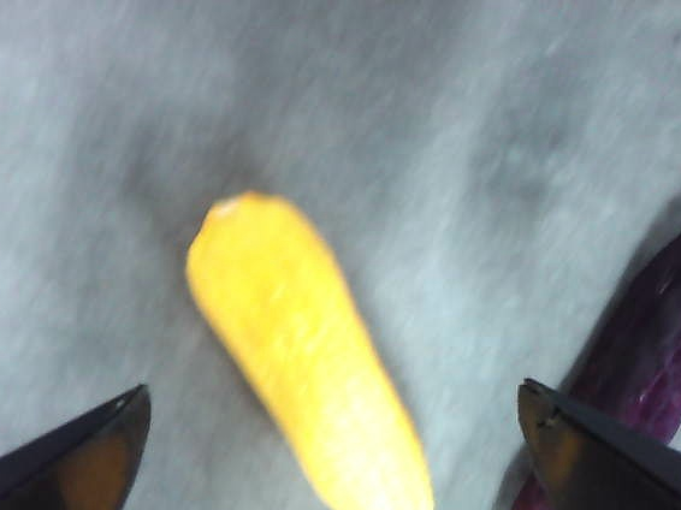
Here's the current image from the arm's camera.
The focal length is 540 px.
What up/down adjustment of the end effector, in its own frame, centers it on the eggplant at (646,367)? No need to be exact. down: 3 centimeters
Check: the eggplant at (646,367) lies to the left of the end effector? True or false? false
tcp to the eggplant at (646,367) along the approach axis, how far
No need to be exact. 7 centimeters
